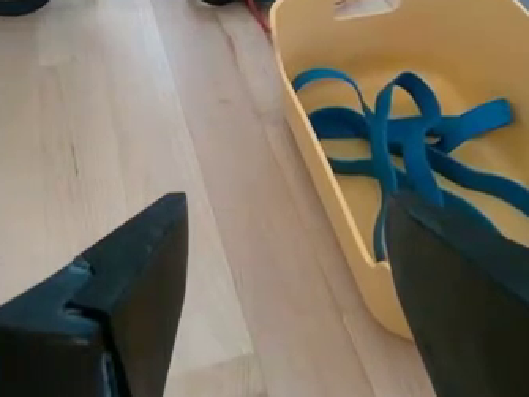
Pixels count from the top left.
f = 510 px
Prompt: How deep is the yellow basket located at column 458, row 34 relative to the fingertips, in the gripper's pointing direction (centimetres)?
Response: 23.4 centimetres from the fingertips.

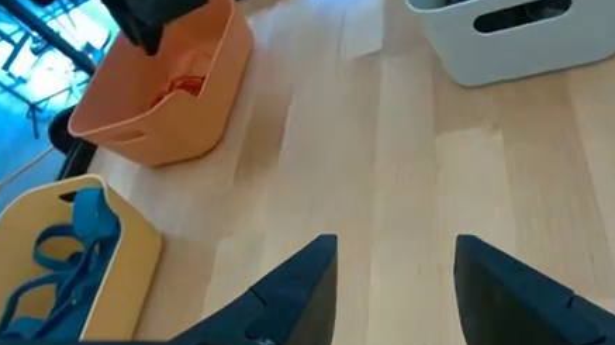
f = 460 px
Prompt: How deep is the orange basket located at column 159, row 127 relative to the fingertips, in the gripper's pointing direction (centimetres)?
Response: 30.3 centimetres from the fingertips.

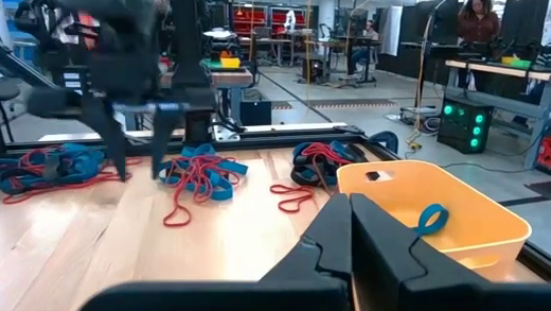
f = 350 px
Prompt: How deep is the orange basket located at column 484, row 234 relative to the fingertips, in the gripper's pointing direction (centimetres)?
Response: 23.3 centimetres from the fingertips.

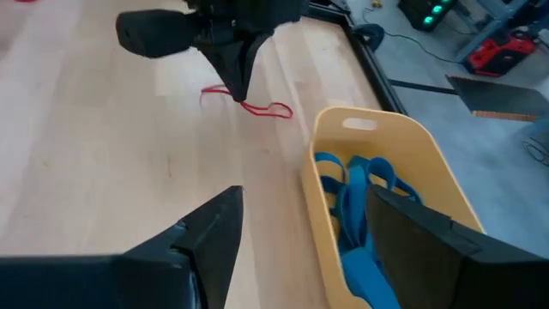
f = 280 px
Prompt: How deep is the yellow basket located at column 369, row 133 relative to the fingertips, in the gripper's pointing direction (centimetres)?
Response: 21.1 centimetres from the fingertips.

